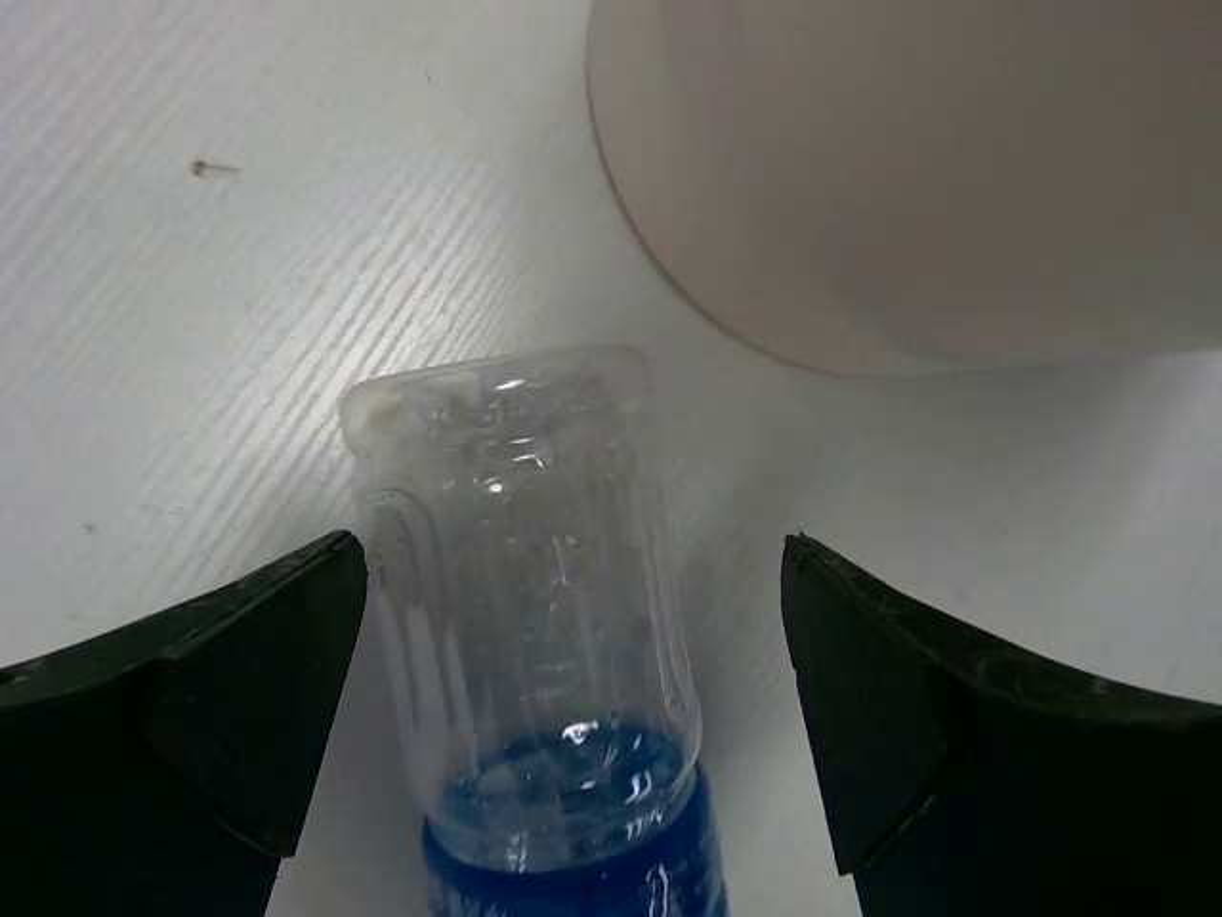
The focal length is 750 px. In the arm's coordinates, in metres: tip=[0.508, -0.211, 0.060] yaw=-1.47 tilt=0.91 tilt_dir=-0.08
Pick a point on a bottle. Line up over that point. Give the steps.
Bottle: pixel (526, 593)
Spot straight below the gripper: (539, 532)
Offset right in the image ≈ -0.003 m
Offset up in the image ≈ -0.015 m
Image right, in the arm's axes = (cos(yaw), sin(yaw)) = (cos(-1.47), sin(-1.47)) = (0.101, -0.995)
Image up, in the arm's axes = (-sin(yaw), cos(yaw)) = (0.995, 0.101)
Move = offset right · image right + offset up · image up = -0.003 · (0.101, -0.995) + (-0.015) · (0.995, 0.101) = (-0.015, 0.001) m
Target = tip + move = (0.508, -0.211) + (-0.015, 0.001) = (0.493, -0.210) m
Distance to move = √((-0.015)² + 0.001²) = 0.015 m
Already lined up (within 0.02 m)? 0.015 < 0.02, so yes
